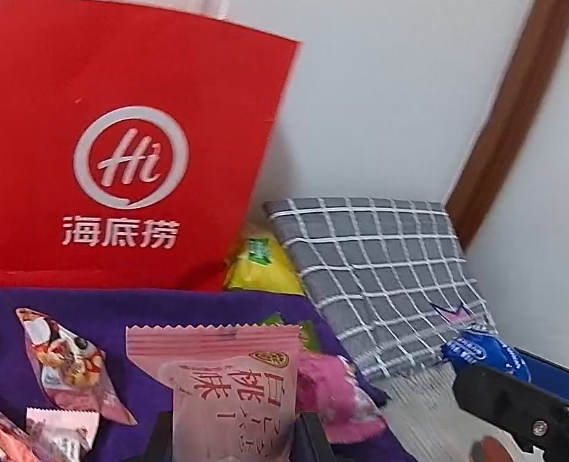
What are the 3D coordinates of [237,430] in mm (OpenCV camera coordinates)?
(-10, 45, 88)

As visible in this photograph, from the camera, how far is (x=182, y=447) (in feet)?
0.272

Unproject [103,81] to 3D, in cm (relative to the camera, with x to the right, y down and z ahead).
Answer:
(-11.8, -10.7, 25.7)

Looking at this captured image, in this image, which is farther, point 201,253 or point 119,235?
point 201,253

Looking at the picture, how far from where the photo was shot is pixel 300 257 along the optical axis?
44.8 centimetres

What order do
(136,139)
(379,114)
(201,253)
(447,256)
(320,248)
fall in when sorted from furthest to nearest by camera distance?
(447,256)
(379,114)
(320,248)
(201,253)
(136,139)

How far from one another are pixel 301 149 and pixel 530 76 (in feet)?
1.401

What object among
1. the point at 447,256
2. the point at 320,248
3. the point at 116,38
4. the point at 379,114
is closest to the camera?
the point at 116,38

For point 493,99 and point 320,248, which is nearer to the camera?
point 320,248

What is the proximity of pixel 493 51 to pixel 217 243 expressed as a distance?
21.49 inches

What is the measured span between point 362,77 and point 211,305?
334 millimetres

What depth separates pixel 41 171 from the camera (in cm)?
26.8

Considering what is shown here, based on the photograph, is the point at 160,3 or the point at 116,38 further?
the point at 160,3

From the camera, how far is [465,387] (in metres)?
0.134

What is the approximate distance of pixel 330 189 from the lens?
57.2cm

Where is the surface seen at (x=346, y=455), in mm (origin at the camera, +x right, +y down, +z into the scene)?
(50, 164, 281)

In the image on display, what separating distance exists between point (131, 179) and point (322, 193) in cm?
31.0

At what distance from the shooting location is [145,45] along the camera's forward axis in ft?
0.849

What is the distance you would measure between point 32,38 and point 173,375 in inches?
9.61

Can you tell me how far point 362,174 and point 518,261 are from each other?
0.315m

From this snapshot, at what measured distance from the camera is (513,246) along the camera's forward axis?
0.651 meters

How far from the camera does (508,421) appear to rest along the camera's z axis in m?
0.118

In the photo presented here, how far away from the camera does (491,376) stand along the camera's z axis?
0.419 feet
